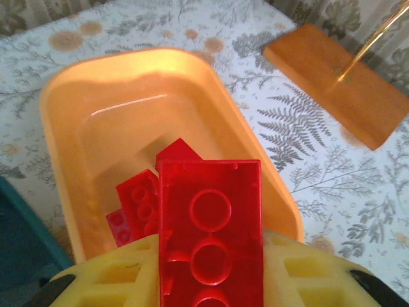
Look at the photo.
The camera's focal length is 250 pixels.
Would you say point 310,284 sits under 8.9 cm away from the camera?
Answer: Yes.
From the viewpoint of this shot, is the red lego seen at 210,231 under 4 cm away?
Answer: No.
From the camera, how far is point 141,115? Reply in plain English.
Answer: Point 141,115 sits about 28.8 cm away.
What distance separates point 68,63 from the camera? Reply in plain English.
Answer: Depth: 31.1 cm.
distance from the red lego seen at 210,231 to point 169,125? Reply in plain English.
Answer: 23.0 cm
Point 354,212 nearer to the lens than point 278,116?
Answer: Yes.
